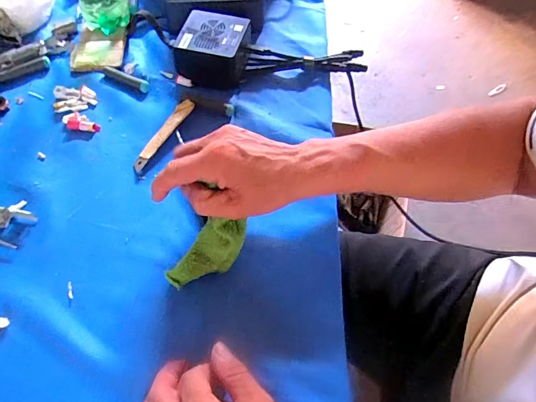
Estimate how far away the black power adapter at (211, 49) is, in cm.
44.8
